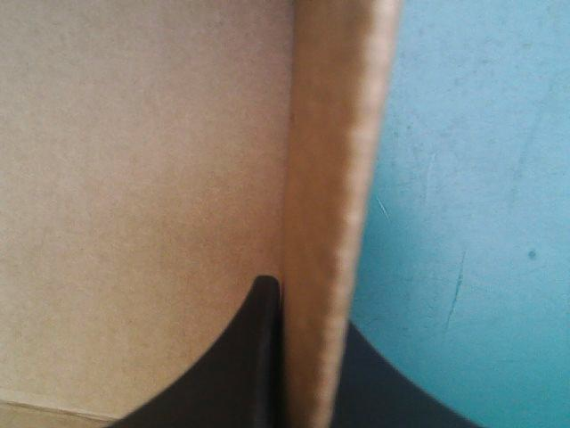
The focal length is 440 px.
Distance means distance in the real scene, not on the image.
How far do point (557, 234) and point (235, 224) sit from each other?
0.16 meters

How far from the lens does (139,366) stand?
16.9 cm

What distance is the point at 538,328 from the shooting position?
221 mm

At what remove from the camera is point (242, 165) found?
15.0 centimetres

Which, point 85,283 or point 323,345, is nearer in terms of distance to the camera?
point 323,345

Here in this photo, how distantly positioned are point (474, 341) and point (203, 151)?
0.562ft

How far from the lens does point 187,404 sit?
0.07m

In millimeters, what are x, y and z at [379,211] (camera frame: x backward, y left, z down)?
(-230, -50, 10)

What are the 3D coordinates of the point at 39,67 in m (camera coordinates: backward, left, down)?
(-0.145, 0.080, -0.041)

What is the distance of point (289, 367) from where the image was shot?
0.10m

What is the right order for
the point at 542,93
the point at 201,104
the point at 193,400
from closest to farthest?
the point at 193,400 → the point at 201,104 → the point at 542,93

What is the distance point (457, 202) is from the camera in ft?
0.74

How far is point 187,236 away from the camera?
15.7cm

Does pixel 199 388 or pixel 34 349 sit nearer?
pixel 199 388

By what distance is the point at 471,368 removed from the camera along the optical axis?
22.7 cm

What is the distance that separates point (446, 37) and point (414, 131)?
0.161 feet

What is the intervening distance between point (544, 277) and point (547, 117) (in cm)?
7.9

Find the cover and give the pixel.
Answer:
(151, 178)
